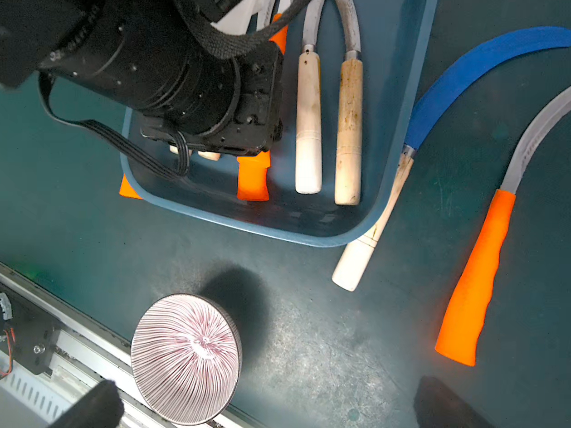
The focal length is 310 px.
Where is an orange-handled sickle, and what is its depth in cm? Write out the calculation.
Position in the image: (473, 292)
Edges: (454, 359), (495, 193)
Apparent size = sqrt((495 - 454)^2 + (359 - 193)^2) = 171 px
Actual size: about 14.3 cm
Depth = focal length * actual size / apparent size = 310 * 14.3 / 171 = 25.9 cm
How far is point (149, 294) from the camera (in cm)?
36.6
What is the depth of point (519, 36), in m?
0.274
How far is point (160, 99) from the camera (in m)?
0.163
